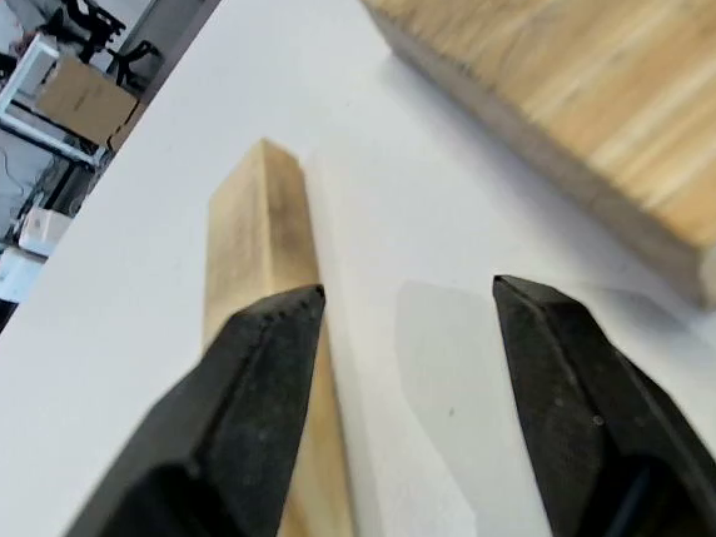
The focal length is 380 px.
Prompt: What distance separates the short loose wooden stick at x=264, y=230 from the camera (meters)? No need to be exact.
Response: 0.14 m

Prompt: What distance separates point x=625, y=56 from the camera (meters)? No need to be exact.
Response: 0.08 m

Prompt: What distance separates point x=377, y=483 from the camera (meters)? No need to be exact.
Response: 0.10 m

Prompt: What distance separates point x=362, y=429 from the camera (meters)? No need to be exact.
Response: 0.11 m

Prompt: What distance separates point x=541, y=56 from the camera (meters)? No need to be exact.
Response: 0.10 m

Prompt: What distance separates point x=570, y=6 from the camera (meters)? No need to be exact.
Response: 0.09 m

